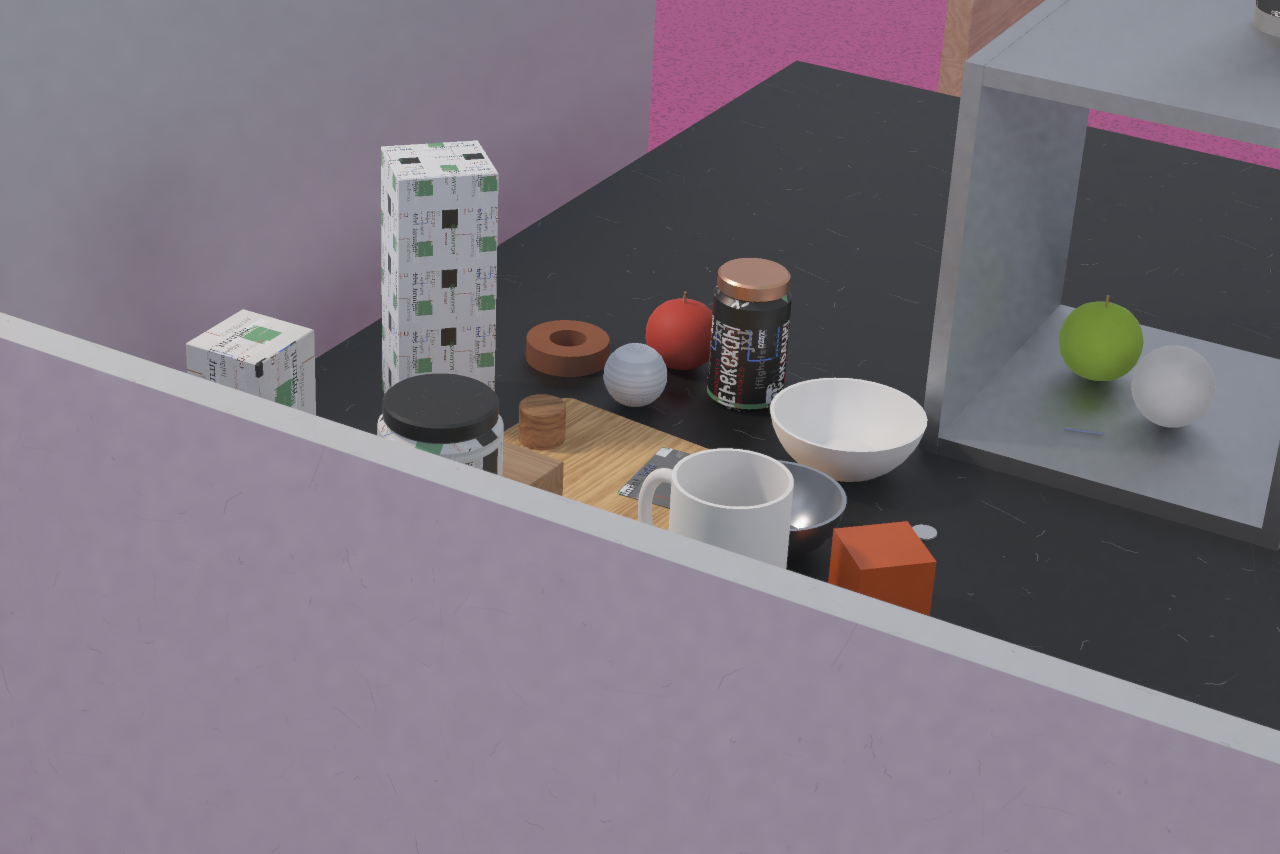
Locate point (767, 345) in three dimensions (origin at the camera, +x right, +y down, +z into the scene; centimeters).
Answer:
(10.3, -6.6, 187.5)

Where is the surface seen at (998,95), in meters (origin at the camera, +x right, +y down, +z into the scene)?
(0.272, -0.252, 1.756)

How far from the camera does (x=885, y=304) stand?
210.6 cm

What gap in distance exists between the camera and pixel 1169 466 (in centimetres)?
182.9

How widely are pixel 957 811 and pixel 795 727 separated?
0.238ft

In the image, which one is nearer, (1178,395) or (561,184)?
(1178,395)

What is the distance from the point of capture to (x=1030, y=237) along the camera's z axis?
76.39 inches

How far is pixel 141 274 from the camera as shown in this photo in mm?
2035

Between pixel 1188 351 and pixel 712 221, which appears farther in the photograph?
pixel 712 221

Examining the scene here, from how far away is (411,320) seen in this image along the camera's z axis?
181.3 centimetres

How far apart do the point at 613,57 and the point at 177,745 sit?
66.61 inches

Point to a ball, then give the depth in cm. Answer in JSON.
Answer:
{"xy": [635, 375], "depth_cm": 187.4}

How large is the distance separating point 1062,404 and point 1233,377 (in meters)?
0.169

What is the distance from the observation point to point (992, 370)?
194.4 centimetres

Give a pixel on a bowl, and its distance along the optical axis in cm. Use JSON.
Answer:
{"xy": [847, 426], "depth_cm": 186.6}

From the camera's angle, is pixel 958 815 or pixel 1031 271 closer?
pixel 958 815

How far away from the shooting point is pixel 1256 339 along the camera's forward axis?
6.815ft

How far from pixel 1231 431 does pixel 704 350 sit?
0.437 metres

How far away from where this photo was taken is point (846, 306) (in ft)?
6.883
